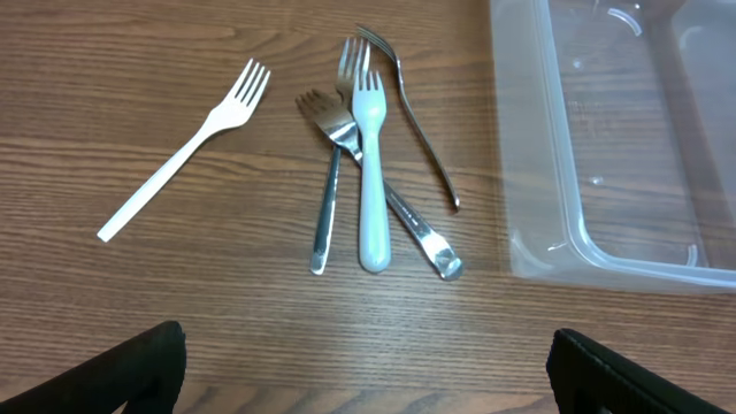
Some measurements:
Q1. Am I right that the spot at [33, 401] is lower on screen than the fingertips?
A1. yep

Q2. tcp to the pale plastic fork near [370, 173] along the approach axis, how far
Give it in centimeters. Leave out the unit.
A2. 19.0

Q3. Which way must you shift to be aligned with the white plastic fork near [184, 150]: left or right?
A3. left

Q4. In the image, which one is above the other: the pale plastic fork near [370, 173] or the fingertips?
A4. the pale plastic fork near [370, 173]

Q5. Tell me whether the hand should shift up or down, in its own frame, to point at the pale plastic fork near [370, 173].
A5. down

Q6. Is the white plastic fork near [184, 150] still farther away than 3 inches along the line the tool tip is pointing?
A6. yep

